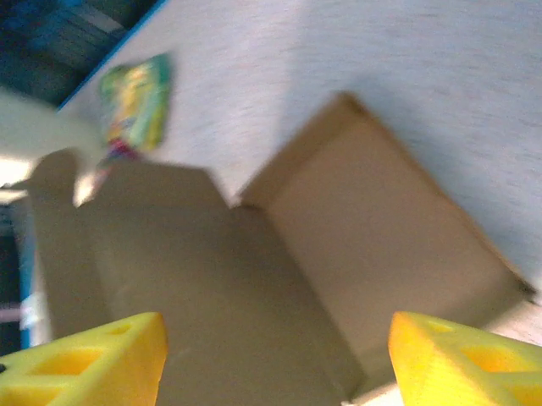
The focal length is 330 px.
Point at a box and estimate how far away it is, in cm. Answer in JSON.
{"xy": [277, 289], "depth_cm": 28.2}
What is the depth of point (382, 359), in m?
0.270
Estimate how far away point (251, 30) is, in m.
0.399
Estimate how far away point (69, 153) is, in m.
0.214
